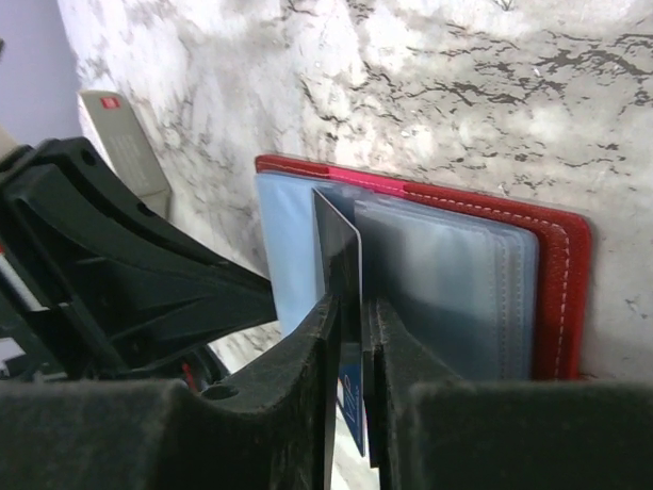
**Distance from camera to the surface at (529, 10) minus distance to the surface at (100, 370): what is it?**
around -12.4 cm

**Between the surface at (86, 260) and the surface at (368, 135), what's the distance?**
around 12.6 cm

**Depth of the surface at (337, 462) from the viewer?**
around 26.1 cm

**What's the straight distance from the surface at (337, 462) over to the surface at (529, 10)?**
around 24.3 cm

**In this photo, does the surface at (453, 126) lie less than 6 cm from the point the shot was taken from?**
no

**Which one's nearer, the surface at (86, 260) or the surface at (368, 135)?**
the surface at (368, 135)

